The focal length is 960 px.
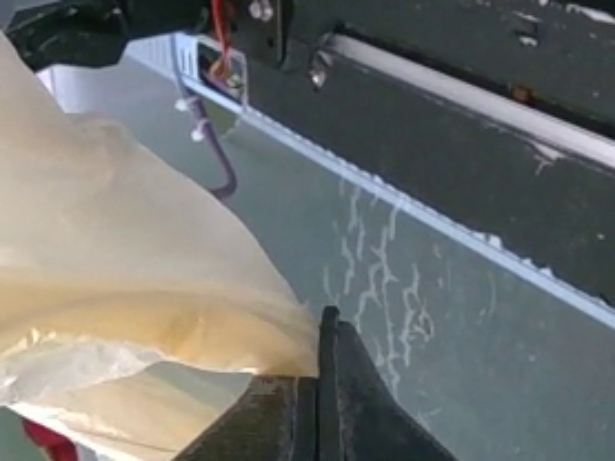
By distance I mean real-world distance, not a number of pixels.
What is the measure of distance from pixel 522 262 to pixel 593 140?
3.00 inches

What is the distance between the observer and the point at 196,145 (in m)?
0.68

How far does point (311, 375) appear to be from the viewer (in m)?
0.12

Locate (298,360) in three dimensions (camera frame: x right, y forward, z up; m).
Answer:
(-0.001, 0.122, -0.017)

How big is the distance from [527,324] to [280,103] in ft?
0.69

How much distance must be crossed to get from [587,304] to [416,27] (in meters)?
0.15

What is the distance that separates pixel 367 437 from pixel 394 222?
0.42 metres

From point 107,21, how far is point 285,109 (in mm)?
114

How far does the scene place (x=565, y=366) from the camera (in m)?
0.43

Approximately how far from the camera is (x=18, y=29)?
0.53 metres

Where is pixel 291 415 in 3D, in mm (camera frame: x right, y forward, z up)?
(-2, 102, -20)

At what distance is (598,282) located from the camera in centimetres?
40.0

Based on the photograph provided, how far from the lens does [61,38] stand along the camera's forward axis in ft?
1.72

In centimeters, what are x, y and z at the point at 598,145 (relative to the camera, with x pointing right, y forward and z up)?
(11.7, 38.2, 3.4)

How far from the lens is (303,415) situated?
10.3 cm

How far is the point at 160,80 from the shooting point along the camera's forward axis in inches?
27.47

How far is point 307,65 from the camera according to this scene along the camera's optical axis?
0.54 meters
